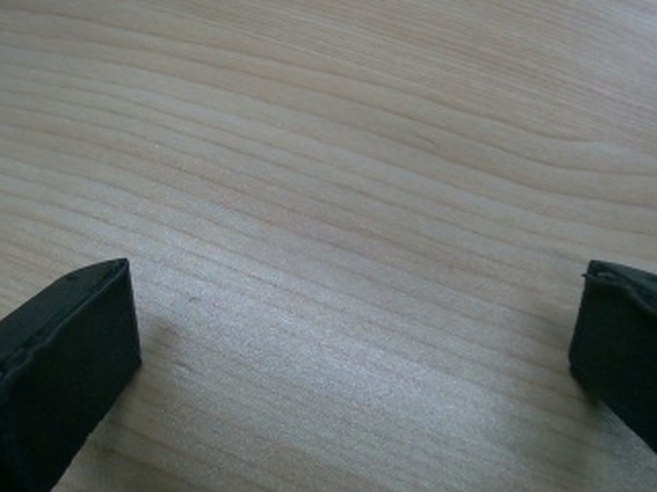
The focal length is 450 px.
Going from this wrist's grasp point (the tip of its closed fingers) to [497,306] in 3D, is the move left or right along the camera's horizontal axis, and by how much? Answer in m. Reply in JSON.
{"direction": "right", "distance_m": 0.033}

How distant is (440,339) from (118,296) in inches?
2.57

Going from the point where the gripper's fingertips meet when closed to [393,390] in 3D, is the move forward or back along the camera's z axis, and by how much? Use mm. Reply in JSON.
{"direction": "back", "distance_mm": 20}

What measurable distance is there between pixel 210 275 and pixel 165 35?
85mm

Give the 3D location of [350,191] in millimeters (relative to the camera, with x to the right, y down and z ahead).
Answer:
(5, -14, 114)

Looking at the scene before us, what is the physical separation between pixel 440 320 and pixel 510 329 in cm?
1.5

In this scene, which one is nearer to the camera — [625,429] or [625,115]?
[625,429]

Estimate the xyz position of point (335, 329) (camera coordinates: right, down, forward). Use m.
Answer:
(0.002, 0.018, 0.098)

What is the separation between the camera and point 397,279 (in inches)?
4.07

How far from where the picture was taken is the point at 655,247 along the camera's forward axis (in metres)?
0.109

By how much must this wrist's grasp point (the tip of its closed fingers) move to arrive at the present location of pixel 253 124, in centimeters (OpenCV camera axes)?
(-2.6, -4.0, 1.0)

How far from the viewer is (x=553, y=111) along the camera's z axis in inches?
5.00

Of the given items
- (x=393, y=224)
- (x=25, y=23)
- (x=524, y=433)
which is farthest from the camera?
(x=25, y=23)

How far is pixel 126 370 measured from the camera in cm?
8.1

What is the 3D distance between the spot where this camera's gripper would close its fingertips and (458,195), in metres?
0.034

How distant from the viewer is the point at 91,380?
68 mm

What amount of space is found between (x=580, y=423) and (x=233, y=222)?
87 mm

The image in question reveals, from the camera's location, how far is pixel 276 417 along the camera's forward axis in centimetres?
9.0

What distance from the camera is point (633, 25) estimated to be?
14.4 cm

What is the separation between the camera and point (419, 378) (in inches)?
3.69

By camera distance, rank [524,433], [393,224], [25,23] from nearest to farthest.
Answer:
[524,433]
[393,224]
[25,23]

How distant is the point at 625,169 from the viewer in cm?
11.9

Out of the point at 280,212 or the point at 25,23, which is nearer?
the point at 280,212

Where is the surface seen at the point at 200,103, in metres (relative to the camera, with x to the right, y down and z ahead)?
(-0.037, -0.041, 0.126)

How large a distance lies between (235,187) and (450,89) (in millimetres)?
68

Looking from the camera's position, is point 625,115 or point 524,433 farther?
point 625,115

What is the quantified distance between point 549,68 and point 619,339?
9.4 centimetres
